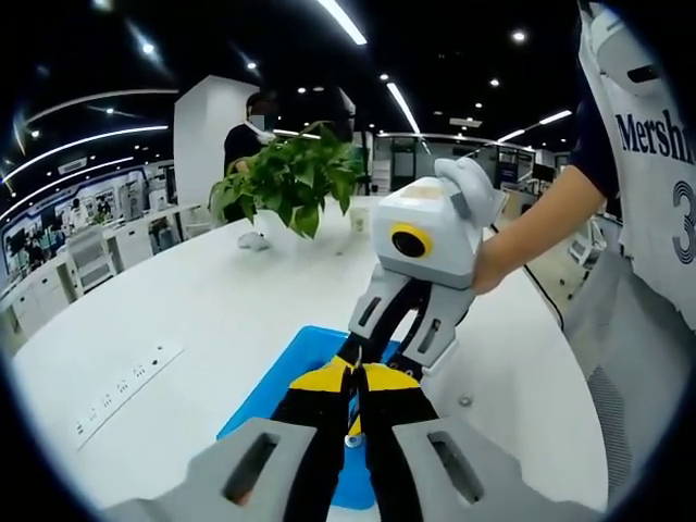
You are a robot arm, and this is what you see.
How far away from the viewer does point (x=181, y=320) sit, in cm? 32.1 centimetres
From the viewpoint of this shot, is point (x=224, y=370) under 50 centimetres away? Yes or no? yes
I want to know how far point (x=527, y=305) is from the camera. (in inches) 13.1 inches
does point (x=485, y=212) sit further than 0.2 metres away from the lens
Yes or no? no
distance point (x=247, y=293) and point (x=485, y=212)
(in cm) 42.5 centimetres
